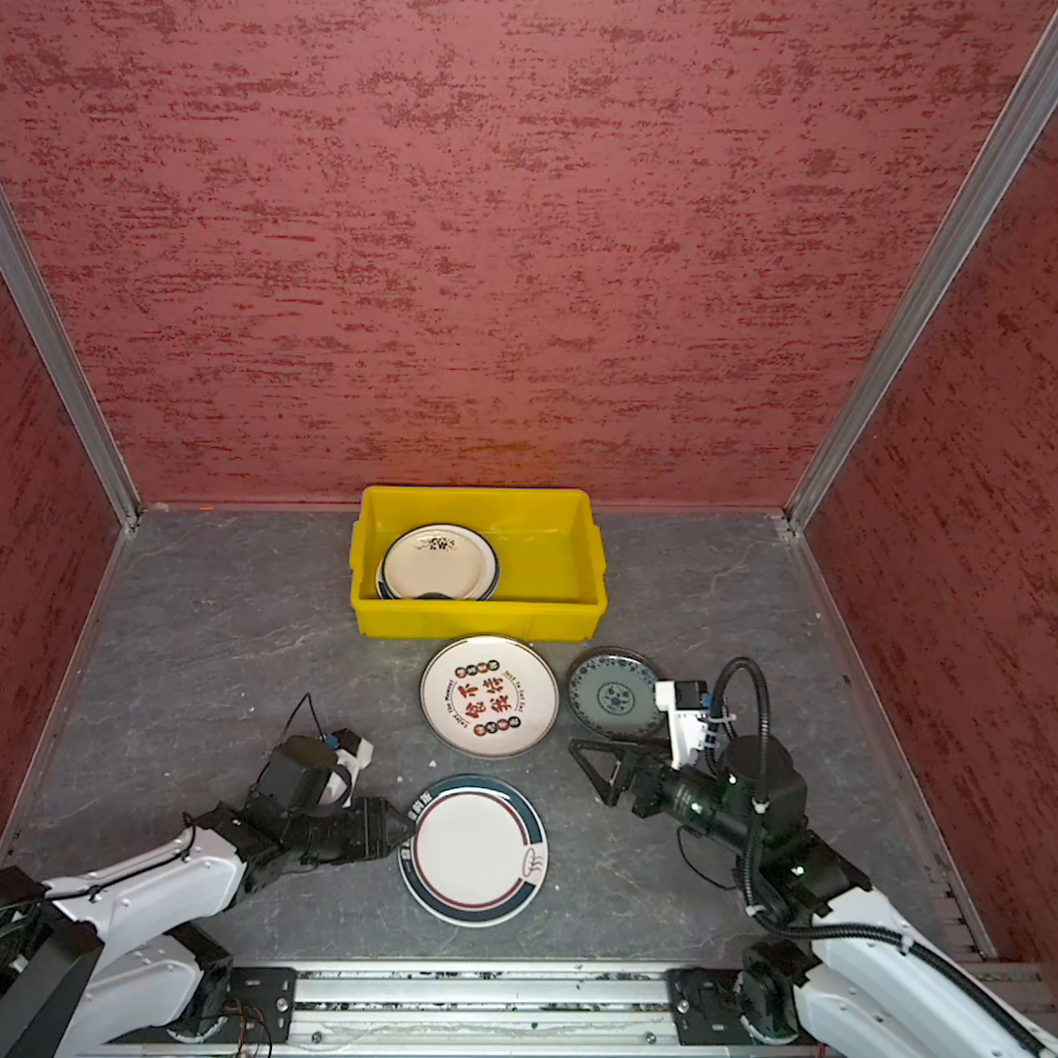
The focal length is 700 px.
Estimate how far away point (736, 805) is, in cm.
64.9
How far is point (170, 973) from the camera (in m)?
0.607
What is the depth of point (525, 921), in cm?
81.0
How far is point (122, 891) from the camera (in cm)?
50.4
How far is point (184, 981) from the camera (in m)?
0.621
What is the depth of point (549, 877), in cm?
84.0
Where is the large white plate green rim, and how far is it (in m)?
(478, 854), 0.856 m
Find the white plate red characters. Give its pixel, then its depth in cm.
(491, 696), 100.4 cm
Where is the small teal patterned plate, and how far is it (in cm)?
(611, 693), 101.0 cm
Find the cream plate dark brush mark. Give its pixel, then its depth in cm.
(424, 560), 111.2 cm
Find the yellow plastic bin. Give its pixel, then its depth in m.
(552, 559), 1.150 m
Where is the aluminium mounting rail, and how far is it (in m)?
(302, 1040), 0.741 m
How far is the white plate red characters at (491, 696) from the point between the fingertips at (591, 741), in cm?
22.1
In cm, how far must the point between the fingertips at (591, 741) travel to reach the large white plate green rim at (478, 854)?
20.1
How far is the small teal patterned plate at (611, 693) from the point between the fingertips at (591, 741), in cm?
21.6
